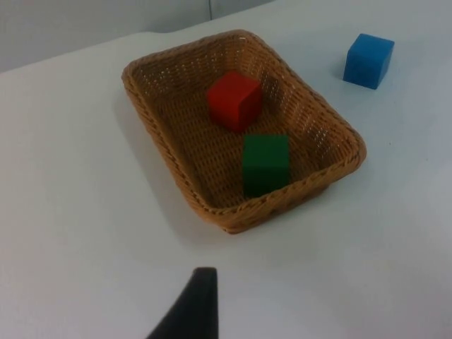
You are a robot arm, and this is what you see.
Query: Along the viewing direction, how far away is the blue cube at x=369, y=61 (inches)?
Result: 22.9 inches
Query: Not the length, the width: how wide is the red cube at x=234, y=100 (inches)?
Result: 2.9 inches
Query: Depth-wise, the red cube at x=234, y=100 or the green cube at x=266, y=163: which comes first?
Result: The green cube
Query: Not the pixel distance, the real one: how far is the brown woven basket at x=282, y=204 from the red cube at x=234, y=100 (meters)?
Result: 0.149 meters
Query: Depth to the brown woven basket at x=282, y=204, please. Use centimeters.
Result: 44.2 centimeters
